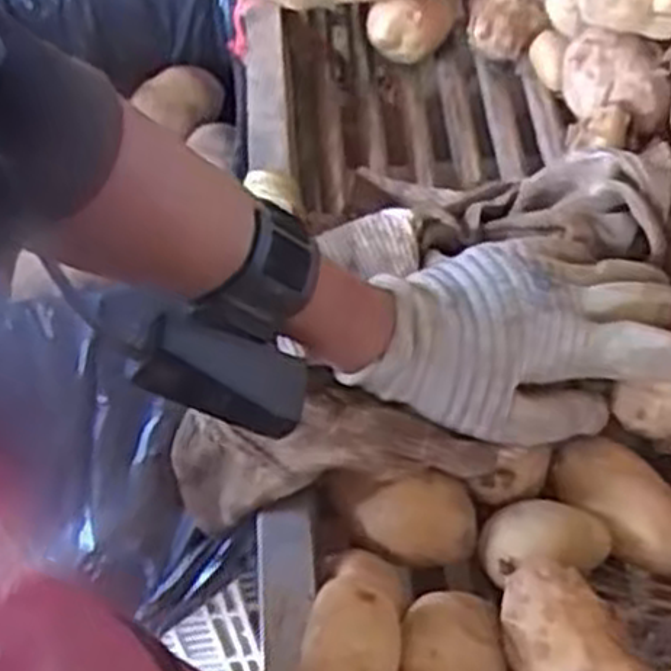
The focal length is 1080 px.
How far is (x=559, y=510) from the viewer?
509 millimetres

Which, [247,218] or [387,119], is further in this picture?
[387,119]

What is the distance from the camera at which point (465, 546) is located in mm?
514

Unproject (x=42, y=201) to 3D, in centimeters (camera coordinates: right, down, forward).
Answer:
(-9.8, -4.4, 37.7)

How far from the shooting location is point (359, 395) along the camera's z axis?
509 millimetres

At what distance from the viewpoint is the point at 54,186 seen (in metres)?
0.374

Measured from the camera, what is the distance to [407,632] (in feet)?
1.483

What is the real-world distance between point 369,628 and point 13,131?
230mm

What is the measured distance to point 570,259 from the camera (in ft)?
1.798

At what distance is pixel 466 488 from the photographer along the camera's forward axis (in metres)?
0.528

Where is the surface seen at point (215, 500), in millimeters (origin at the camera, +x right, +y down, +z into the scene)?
(-58, 80, 522)

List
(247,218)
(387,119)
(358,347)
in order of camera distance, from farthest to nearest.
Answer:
(387,119), (358,347), (247,218)

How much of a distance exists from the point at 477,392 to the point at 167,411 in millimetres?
275

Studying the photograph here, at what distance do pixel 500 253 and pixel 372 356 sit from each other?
0.092 m

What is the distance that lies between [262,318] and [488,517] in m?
0.155

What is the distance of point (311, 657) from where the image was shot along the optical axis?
0.427m

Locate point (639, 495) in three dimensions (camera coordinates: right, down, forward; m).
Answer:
(0.148, 0.078, 0.512)

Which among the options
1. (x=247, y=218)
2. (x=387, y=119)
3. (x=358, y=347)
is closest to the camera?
(x=247, y=218)

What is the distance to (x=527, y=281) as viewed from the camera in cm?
51.8

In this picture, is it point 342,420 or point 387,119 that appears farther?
point 387,119

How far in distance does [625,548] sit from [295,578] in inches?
6.21

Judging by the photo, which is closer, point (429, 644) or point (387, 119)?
point (429, 644)

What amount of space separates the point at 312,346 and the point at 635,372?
0.160 meters
